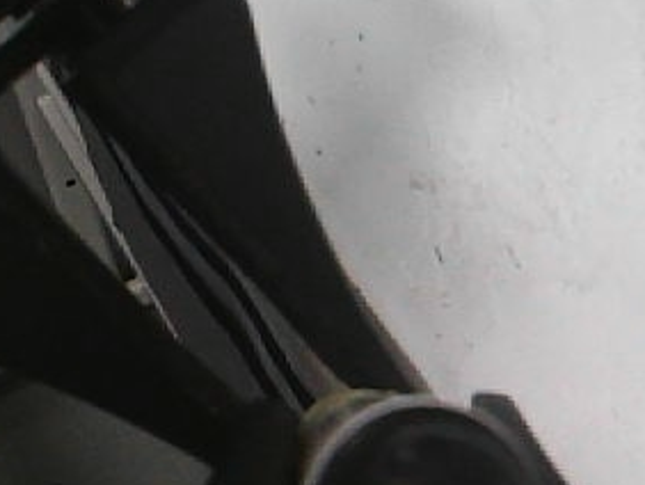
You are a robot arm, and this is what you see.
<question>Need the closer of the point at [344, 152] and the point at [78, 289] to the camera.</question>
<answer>The point at [78, 289].</answer>
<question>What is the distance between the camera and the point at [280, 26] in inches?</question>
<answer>Around 11.6 in.</answer>
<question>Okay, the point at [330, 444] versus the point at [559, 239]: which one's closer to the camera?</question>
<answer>The point at [330, 444].</answer>
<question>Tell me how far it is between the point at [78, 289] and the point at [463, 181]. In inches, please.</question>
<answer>Around 4.8 in.</answer>
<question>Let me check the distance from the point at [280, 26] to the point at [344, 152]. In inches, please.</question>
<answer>Around 1.7 in.</answer>
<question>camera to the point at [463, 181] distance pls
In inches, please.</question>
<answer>Around 9.7 in.</answer>
